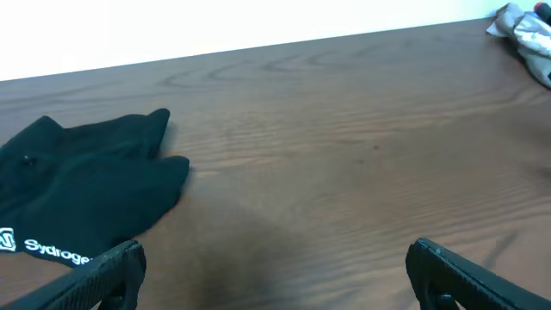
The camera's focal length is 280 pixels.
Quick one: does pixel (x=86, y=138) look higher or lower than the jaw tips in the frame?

higher

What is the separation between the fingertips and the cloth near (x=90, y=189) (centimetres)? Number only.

24.8

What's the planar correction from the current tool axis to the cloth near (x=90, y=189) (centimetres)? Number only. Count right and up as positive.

[-17.9, -7.4]

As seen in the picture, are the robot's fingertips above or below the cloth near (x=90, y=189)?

below

